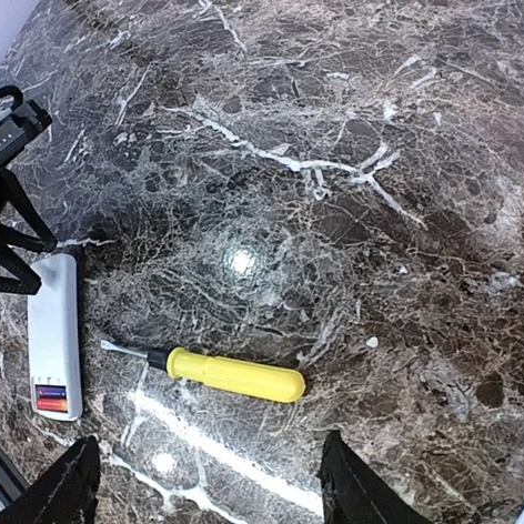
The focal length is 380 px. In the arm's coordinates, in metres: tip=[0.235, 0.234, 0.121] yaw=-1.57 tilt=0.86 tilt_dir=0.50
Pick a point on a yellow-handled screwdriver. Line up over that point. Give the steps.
Yellow-handled screwdriver: pixel (265, 382)
Where the gripper would land: (314, 414)
Error right in the picture ≈ -0.021 m
Error up in the picture ≈ 0.019 m
Picture right, in the arm's axes = (cos(yaw), sin(yaw)) = (cos(-1.57), sin(-1.57)) = (0.001, -1.000)
Picture up, in the arm's axes = (-sin(yaw), cos(yaw)) = (1.000, 0.001)
Move = error right × picture right + error up × picture up = -0.021 × (0.001, -1.000) + 0.019 × (1.000, 0.001) = (0.019, 0.021) m
New position = tip + move = (0.235, 0.234) + (0.019, 0.021) = (0.254, 0.255) m
Length of the move = √(0.019² + 0.021²) = 0.028 m
Lined up to begin with (within 0.02 m)? 0.028 ≥ 0.02, so no
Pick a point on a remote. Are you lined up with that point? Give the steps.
Remote: pixel (53, 330)
Where the gripper would land: (314, 414)
Error right in the picture ≈ -0.196 m
Error up in the picture ≈ 0.055 m
Picture right, in the arm's axes = (cos(yaw), sin(yaw)) = (cos(-1.57), sin(-1.57)) = (0.001, -1.000)
Picture up, in the arm's axes = (-sin(yaw), cos(yaw)) = (1.000, 0.001)
Move = error right × picture right + error up × picture up = -0.196 × (0.001, -1.000) + 0.055 × (1.000, 0.001) = (0.055, 0.196) m
New position = tip + move = (0.235, 0.234) + (0.055, 0.196) = (0.290, 0.430) m
Length of the move = √(0.055² + 0.196²) = 0.204 m
Lined up (within 0.02 m)? 0.204 ≥ 0.02, so no
